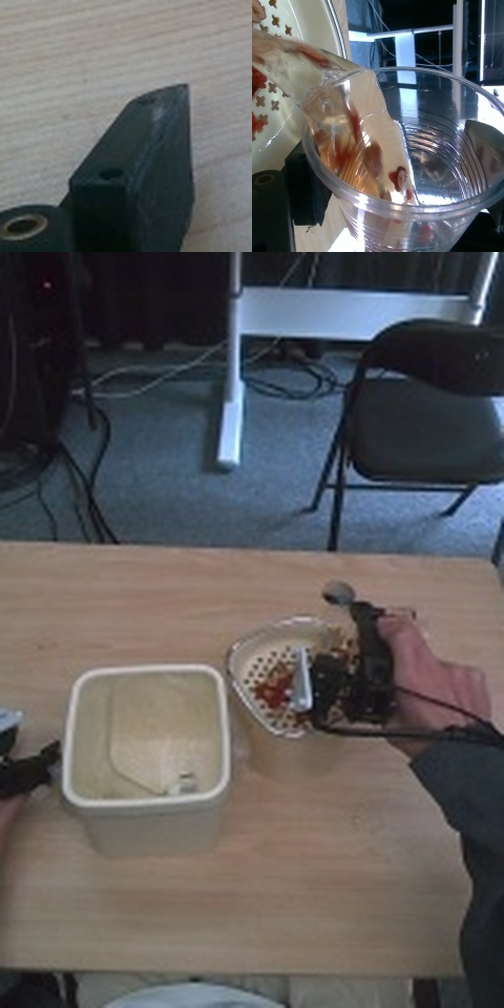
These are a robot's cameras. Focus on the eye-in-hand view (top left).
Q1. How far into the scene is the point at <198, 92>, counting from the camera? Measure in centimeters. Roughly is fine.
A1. Looks like 12 cm.

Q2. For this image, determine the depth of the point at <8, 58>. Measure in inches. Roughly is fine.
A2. I'd estimate 5 in.

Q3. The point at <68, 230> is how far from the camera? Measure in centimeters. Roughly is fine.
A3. 7 cm, roughly.

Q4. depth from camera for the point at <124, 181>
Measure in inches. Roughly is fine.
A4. Maybe 3 in.

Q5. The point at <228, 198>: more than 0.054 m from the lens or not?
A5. Yes

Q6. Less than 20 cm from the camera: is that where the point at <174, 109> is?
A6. Yes

